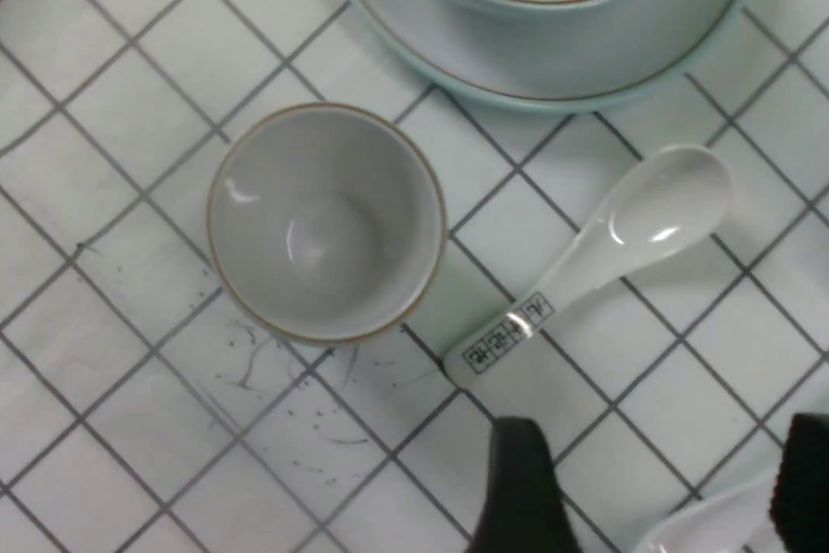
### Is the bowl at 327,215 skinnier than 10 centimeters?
Yep.

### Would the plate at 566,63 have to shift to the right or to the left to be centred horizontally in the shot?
left

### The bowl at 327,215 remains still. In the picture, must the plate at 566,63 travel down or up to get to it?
down

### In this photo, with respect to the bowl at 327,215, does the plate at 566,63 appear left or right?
right

